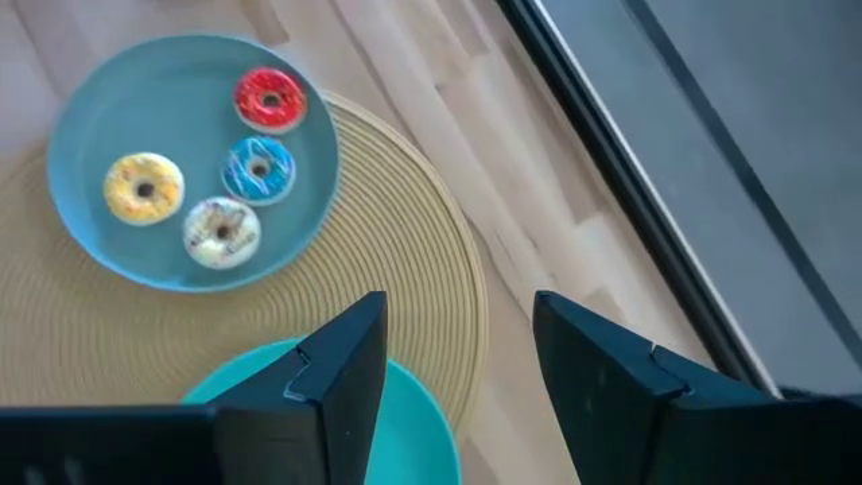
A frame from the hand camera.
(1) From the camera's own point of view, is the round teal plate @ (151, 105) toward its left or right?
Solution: left
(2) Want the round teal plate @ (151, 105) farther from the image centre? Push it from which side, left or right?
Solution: right
